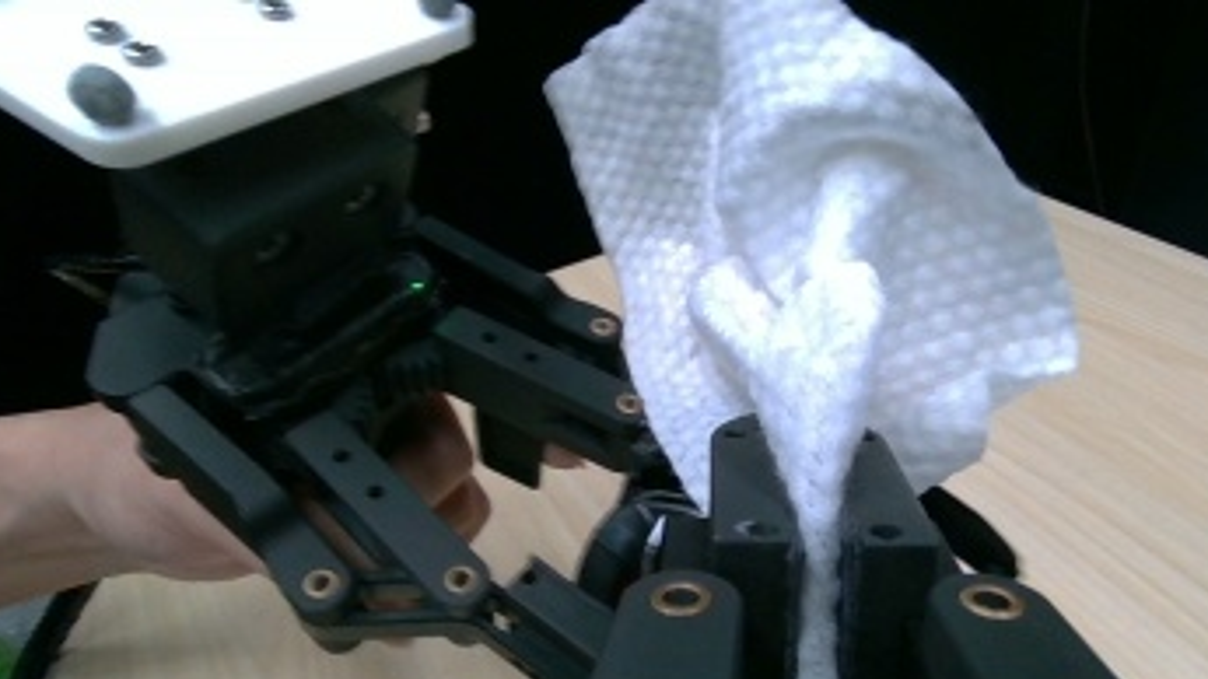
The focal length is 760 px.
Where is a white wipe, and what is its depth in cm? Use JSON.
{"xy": [824, 229], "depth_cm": 9.9}
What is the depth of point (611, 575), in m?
0.151
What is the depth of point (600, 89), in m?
0.124
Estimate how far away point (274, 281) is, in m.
0.142
